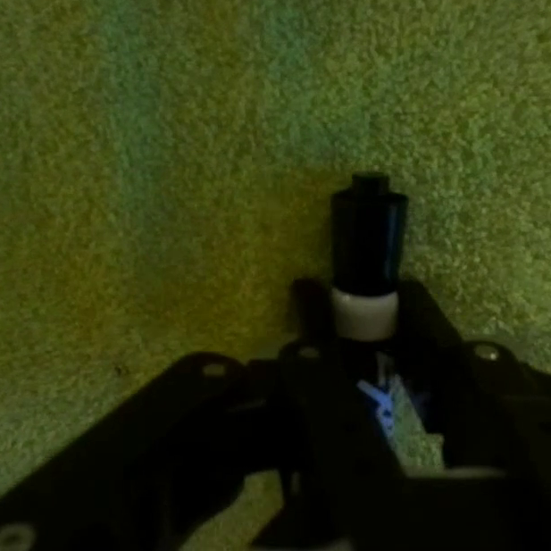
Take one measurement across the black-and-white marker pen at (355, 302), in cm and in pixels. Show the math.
Real span ~ 1.6 cm
Edges: (331, 301), (397, 305)
Span in the image = sqrt((397 - 331)**2 + (305 - 301)**2) = 66 px
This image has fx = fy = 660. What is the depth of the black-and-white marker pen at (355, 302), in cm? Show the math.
Distance from the camera = focal length * real span / span in the image = 660 * 1.6 / 66 = 16.0 cm
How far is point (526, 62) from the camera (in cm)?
15.1
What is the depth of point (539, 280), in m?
0.164
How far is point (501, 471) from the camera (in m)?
0.098
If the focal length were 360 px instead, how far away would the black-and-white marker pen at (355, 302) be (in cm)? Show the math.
Distance from the camera = focal length * real span / span in the image = 360 * 1.6 / 66 = 8.7 cm
